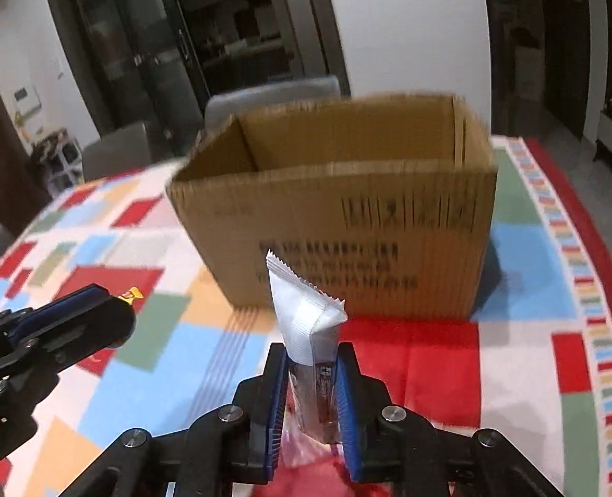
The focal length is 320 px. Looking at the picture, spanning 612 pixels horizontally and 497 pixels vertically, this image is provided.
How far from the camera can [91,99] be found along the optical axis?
60.21 inches

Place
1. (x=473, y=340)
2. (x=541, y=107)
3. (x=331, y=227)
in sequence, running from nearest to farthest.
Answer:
(x=331, y=227) → (x=473, y=340) → (x=541, y=107)

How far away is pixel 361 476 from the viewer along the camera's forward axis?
0.210ft

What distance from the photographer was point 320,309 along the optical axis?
10.1 centimetres

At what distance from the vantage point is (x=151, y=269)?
0.42m

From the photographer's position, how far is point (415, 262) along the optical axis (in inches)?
8.44

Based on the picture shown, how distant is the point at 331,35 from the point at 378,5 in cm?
23.1

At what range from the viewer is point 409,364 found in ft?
0.78

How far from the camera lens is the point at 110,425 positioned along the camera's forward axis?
0.24 metres

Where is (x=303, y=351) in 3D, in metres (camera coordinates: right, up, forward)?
(-0.001, -0.035, 0.105)

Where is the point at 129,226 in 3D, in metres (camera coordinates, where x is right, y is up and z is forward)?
(-0.331, 0.046, 0.541)

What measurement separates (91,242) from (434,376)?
0.63 meters

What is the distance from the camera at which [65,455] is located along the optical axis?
216 millimetres

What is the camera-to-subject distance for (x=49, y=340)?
86 millimetres

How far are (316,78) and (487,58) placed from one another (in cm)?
84.4

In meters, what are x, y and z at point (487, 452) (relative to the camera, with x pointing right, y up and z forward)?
(0.045, -0.050, 0.058)

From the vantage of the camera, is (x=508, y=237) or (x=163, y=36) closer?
(x=508, y=237)

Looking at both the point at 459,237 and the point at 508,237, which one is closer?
the point at 459,237

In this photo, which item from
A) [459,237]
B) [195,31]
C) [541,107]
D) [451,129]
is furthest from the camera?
[195,31]

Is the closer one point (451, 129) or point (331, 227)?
point (331, 227)

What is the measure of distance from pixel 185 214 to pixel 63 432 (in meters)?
0.29

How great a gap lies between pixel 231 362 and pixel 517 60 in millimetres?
3507

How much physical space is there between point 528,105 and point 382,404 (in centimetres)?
354.5
